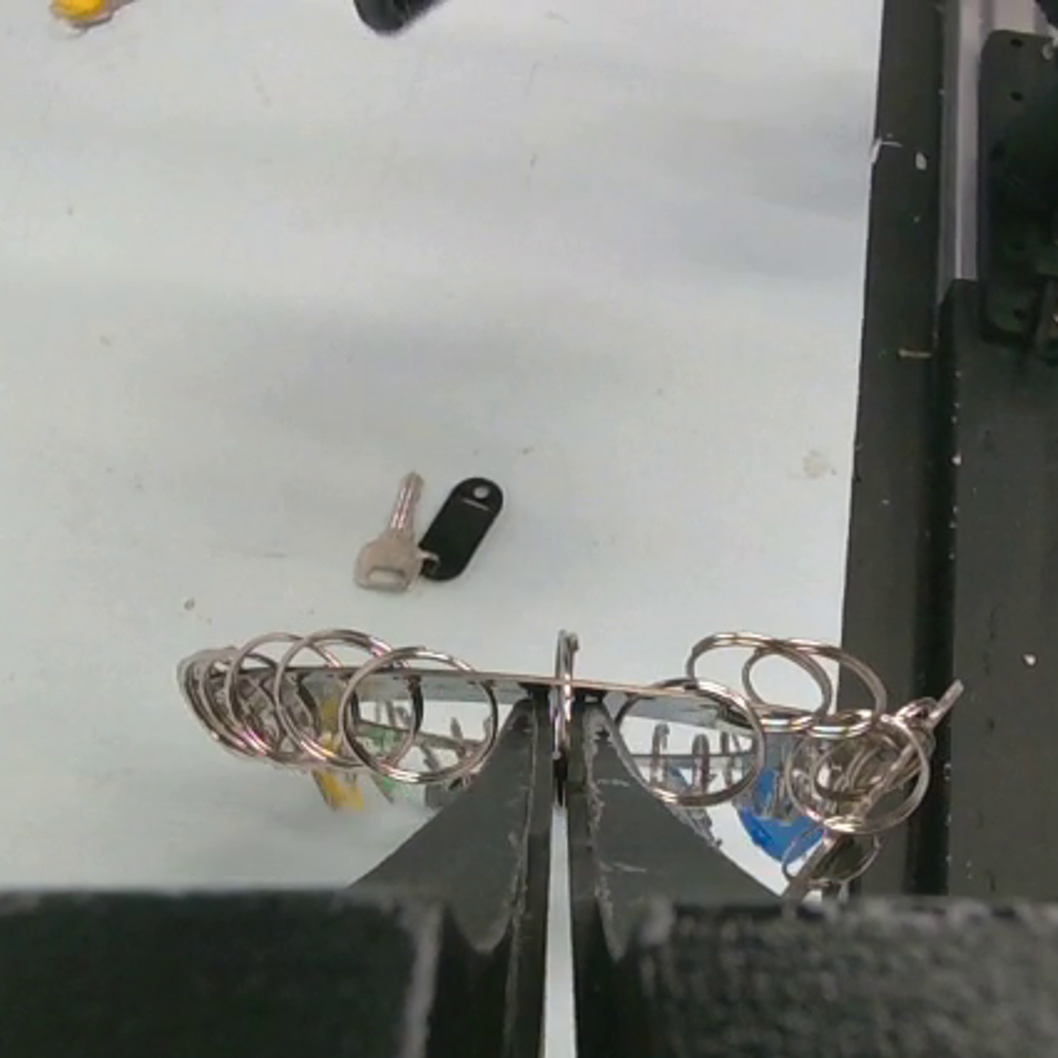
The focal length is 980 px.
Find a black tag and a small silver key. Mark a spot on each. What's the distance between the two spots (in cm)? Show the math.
Black tag: at (471, 509), depth ≈ 38.5 cm
Small silver key: at (389, 566), depth ≈ 37.5 cm
Gap across the image ≈ 3.8 cm
Depth gap = 38.5 - 37.5 = 1.0 cm
Distance = √(gap across the image² + depth gap²) = √(3.8² + 1.0²) = 3.9 cm
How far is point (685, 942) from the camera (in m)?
0.034
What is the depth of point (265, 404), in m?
0.409
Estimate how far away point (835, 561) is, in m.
0.391
